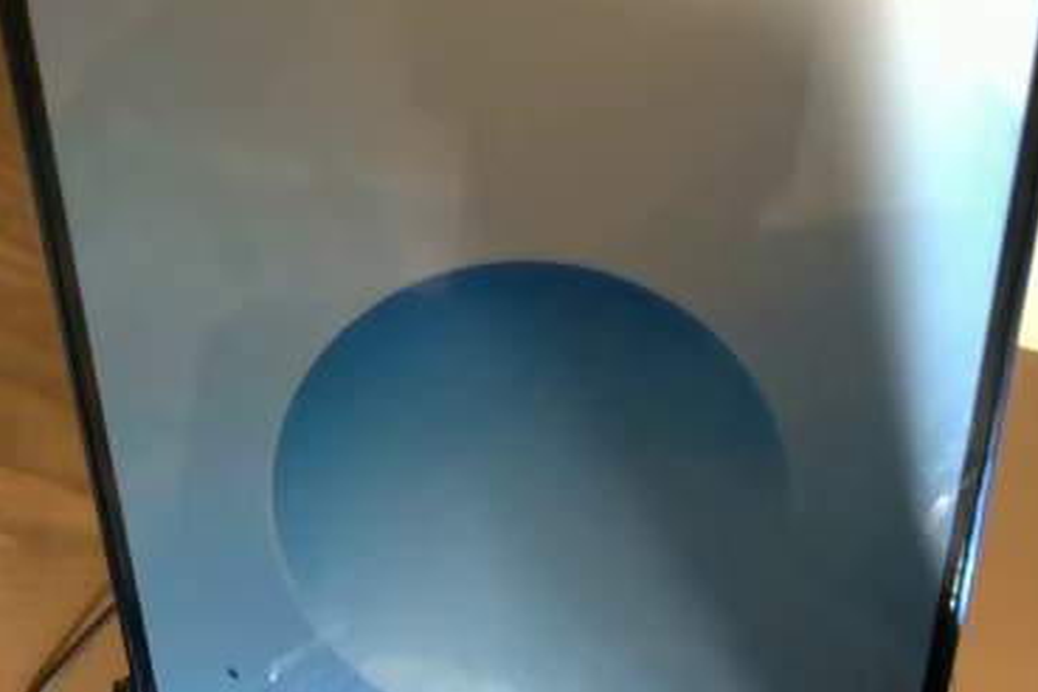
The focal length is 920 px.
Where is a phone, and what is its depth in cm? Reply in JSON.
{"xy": [538, 209], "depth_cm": 6.7}
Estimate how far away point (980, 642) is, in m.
0.753
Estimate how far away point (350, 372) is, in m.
0.072
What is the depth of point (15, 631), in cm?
31.1
